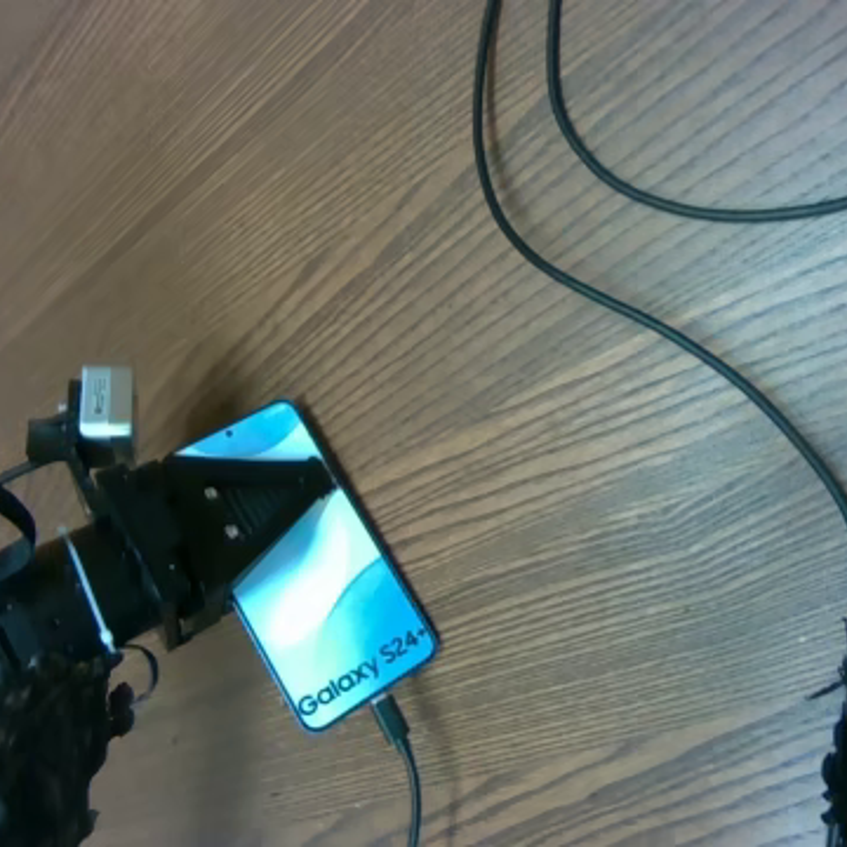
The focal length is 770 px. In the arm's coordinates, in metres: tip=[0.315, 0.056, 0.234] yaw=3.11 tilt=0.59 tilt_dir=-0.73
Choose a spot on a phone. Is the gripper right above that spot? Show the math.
Phone: at (328, 608)
Going straight down, the gripper lands at: (756, 473)
Offset right in the picture: about -0.202 m
Offset up in the picture: about -0.079 m
Picture right, in the arm's axes = (cos(yaw), sin(yaw)) = (cos(3.11), sin(3.11)) = (-1.000, 0.032)
Picture up, in the arm's axes = (-sin(yaw), cos(yaw)) = (-0.032, -1.000)
Move = offset right * picture right + offset up * picture up = -0.202 * (-1.000, 0.032) + (-0.079) * (-0.032, -1.000) = (0.205, 0.073) m
Goal = tip + move = (0.315, 0.056) + (0.205, 0.073) = (0.520, 0.129) m
Length of the move = sqrt(0.205^2 + 0.073^2) = 0.218 m
Lined up (within 0.02 m)? 0.218 >= 0.02, so no
